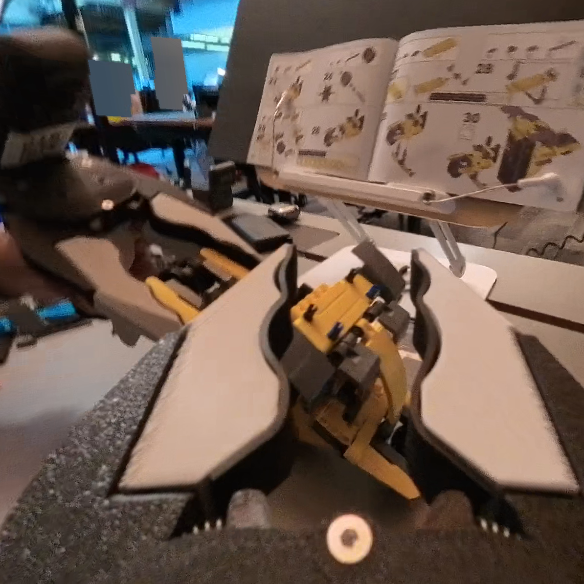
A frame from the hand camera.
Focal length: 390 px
Question: I need the actual distance from the surface at <427, 6> to the yellow brick assembly located at <346, 372>, not the on-screen one. (in centimeters) Just the number.
Answer: 32.1

Question: Along the viewing direction, how far away is the surface at <237, 300>, in centimeters? Just the number.
Answer: 10.8

Question: Please give distance of the surface at <231, 444> from the surface at <248, 177>. (in centimeters) Just the number.
Answer: 319.6

Question: Do you think the yellow brick assembly located at <346, 372> or the surface at <438, 217> is closer to the camera?
Answer: yellow brick assembly located at <346, 372>

Question: Tell me which of the surface at <231, 444> and the surface at <427, 6> is more distant from the lens.
Answer: surface at <427, 6>

